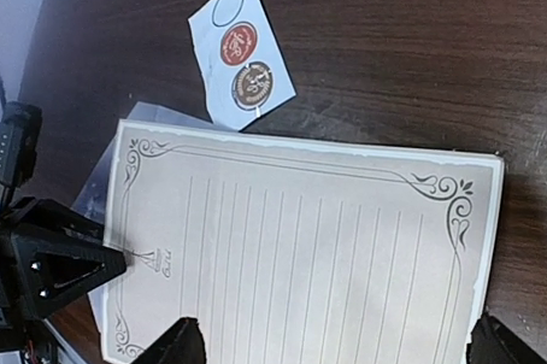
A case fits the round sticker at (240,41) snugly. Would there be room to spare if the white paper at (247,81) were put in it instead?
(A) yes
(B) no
B
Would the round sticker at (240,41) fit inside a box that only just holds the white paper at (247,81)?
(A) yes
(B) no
A
